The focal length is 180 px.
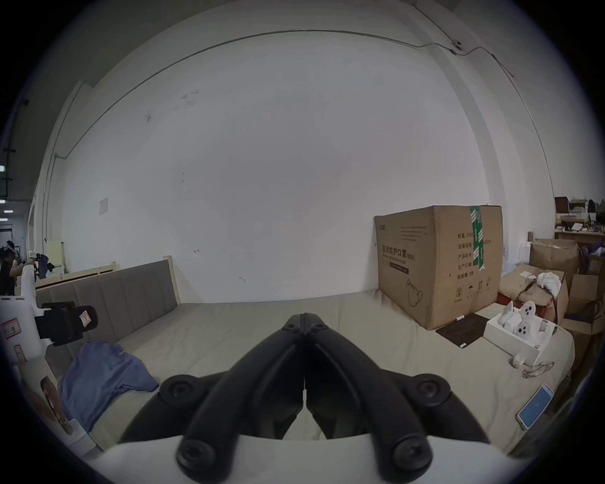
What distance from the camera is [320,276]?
1158 millimetres

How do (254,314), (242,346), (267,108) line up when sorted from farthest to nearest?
1. (267,108)
2. (254,314)
3. (242,346)

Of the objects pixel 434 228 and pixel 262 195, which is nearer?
pixel 434 228

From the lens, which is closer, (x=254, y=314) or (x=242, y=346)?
(x=242, y=346)

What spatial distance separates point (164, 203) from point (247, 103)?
1.035 m

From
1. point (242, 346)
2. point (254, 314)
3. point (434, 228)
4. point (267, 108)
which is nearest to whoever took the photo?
point (434, 228)

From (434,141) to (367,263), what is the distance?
3.930 ft

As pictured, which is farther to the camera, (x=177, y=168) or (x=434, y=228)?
(x=177, y=168)

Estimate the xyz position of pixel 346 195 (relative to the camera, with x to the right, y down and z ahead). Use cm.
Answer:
(28.8, -30.6, 113.0)

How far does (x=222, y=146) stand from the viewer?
111.6 cm

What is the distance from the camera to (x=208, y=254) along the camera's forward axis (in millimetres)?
1156

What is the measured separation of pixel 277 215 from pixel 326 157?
516 millimetres

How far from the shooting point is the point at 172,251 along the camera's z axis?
45.31 inches

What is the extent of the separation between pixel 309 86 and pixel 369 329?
1694 millimetres

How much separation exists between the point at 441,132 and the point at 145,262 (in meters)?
2.823

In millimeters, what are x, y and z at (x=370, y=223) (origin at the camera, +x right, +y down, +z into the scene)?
(458, -124, 1140)

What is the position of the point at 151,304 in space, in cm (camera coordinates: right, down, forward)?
(-97.2, 40.1, 83.8)

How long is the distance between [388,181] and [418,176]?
0.278m

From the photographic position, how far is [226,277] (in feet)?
3.814

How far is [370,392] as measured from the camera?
0.043 meters

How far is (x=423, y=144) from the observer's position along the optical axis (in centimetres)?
108.1

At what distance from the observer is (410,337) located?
1.796ft

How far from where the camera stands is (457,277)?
21.04 inches
